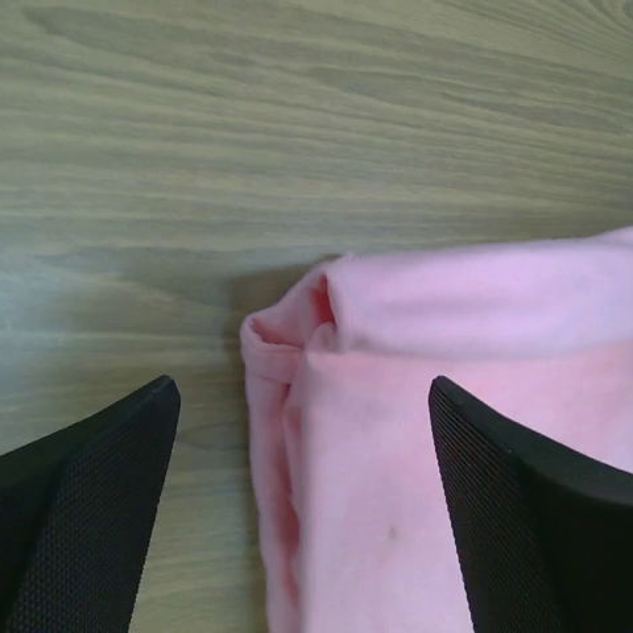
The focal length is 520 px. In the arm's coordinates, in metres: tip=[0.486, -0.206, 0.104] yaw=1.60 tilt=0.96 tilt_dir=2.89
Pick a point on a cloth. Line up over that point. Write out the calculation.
Cloth: pixel (592, 339)
Where the gripper would land: (238, 371)
Gap right in the image ≈ 0.181 m
Gap up in the image ≈ 0.014 m
Image right, in the arm's axes = (cos(yaw), sin(yaw)) = (cos(1.60), sin(1.60)) = (-0.029, 1.000)
Image up, in the arm's axes = (-sin(yaw), cos(yaw)) = (-1.000, -0.029)
Move = gap right × image right + gap up × image up = 0.181 × (-0.029, 1.000) + 0.014 × (-1.000, -0.029) = (-0.019, 0.181) m
Target = tip + move = (0.486, -0.206) + (-0.019, 0.181) = (0.467, -0.025) m
Distance to move = √((-0.019)² + 0.181²) = 0.182 m
Lined up to begin with (within 0.02 m)? 0.182 ≥ 0.02, so no
